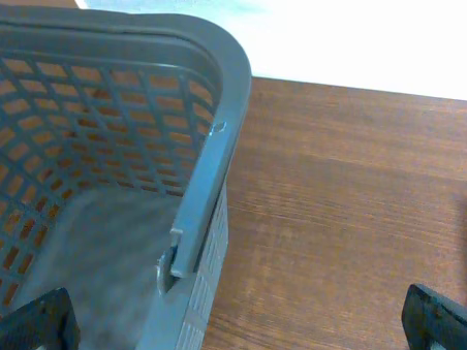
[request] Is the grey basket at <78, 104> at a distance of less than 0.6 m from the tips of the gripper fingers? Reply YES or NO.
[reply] YES
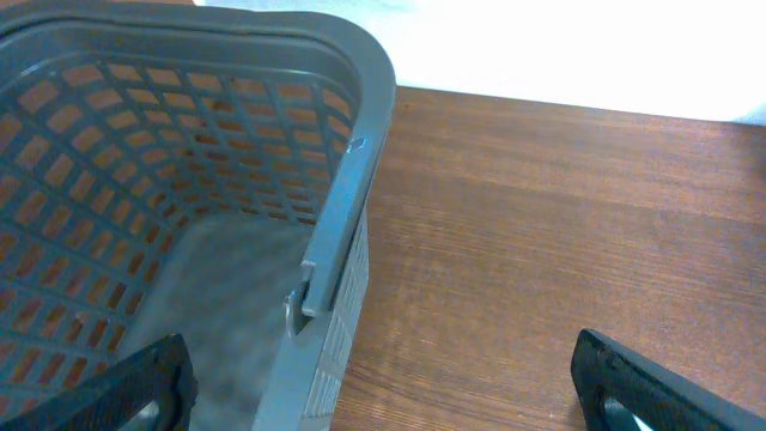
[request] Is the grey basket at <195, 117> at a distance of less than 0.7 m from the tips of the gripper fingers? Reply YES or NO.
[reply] YES
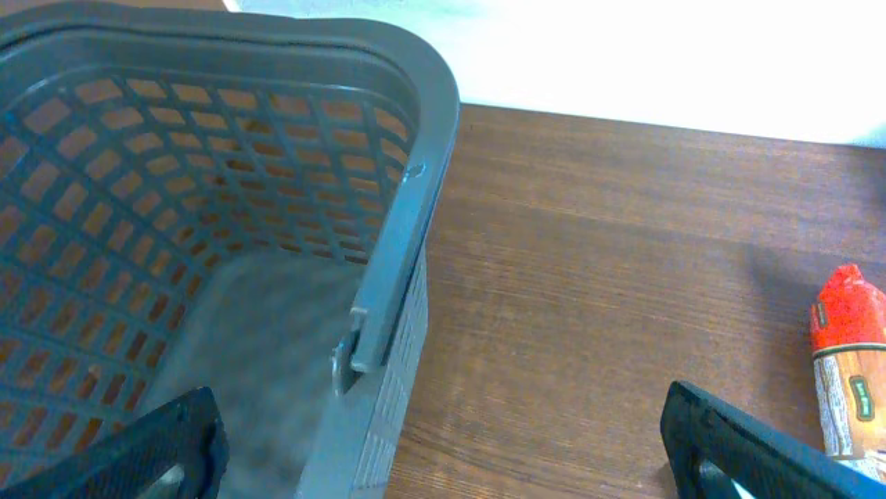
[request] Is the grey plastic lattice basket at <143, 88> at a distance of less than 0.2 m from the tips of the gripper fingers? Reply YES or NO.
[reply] NO
